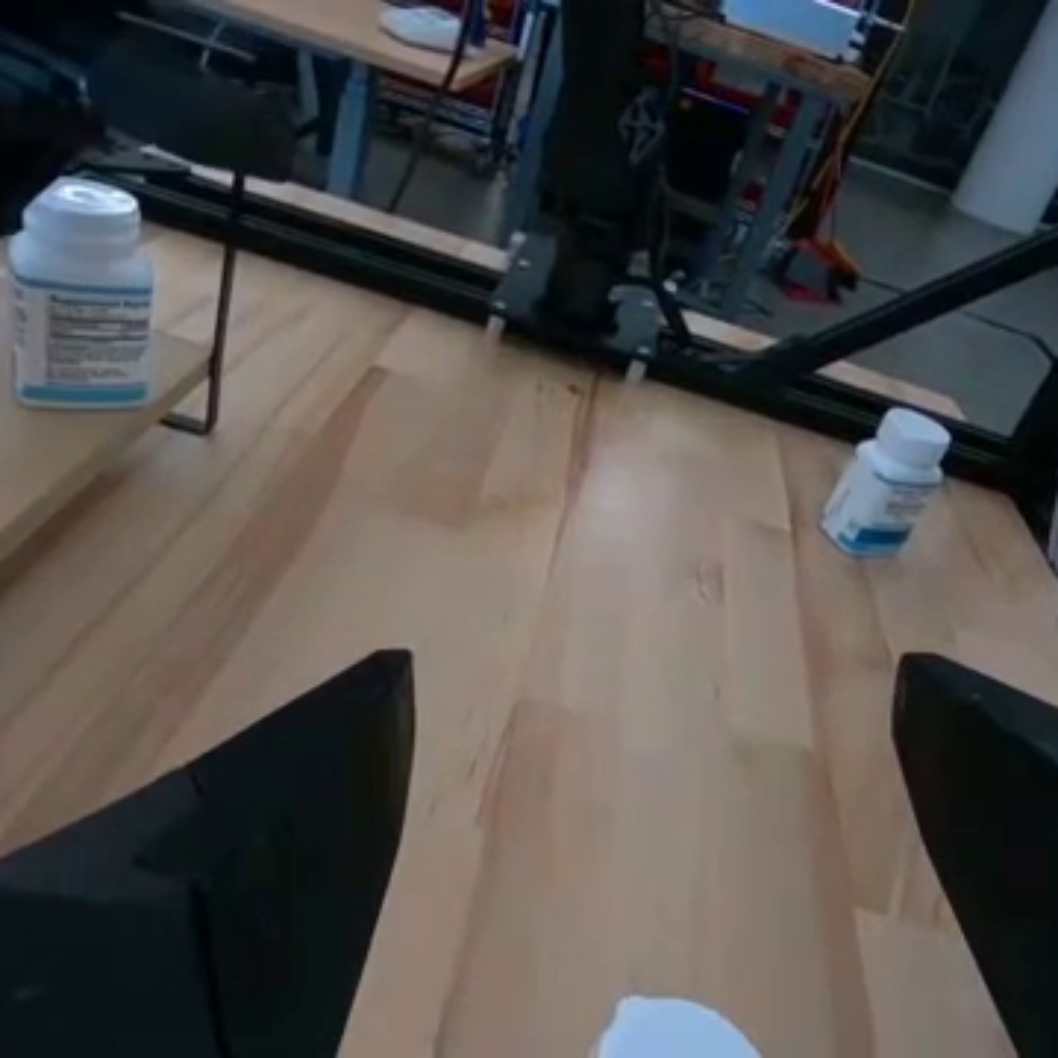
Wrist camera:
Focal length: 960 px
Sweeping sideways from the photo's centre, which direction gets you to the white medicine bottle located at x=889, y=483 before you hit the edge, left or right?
Right.
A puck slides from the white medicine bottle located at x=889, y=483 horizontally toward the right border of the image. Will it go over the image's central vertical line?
No.
